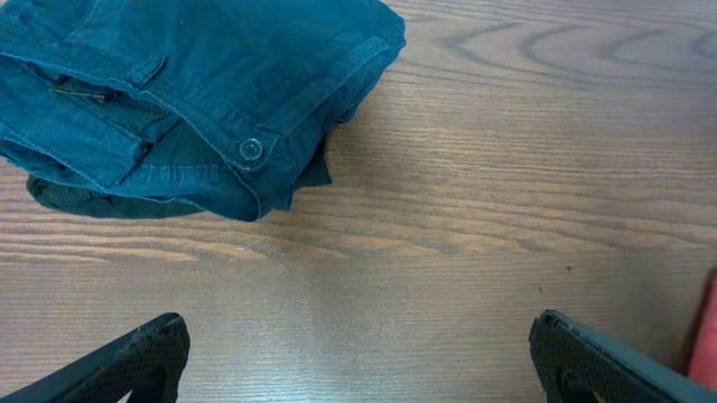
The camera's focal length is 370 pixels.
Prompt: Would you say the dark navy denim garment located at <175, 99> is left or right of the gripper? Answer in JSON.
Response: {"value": "left"}

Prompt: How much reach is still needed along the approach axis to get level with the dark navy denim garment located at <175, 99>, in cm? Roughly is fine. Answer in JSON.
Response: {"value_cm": 17}

